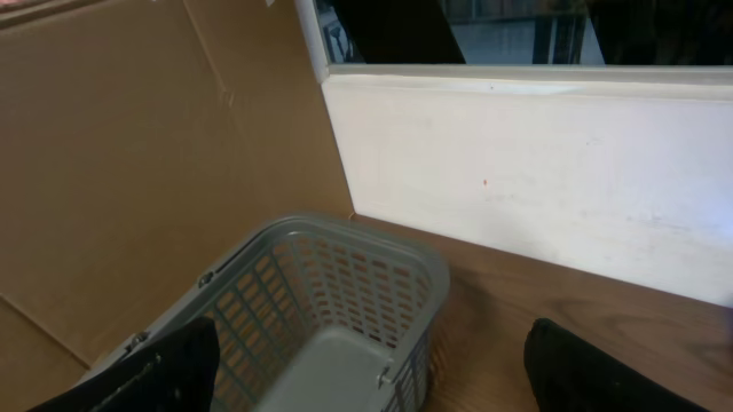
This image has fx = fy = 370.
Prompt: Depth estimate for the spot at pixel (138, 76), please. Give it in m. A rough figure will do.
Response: 0.49 metres

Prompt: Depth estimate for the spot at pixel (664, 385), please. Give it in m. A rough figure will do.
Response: 0.54 metres

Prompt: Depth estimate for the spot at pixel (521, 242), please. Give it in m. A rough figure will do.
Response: 0.76 metres

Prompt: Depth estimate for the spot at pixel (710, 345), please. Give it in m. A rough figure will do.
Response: 0.57 metres

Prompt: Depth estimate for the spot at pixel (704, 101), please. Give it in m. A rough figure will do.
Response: 0.47 metres

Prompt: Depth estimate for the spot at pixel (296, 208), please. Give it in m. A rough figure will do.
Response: 0.80 metres

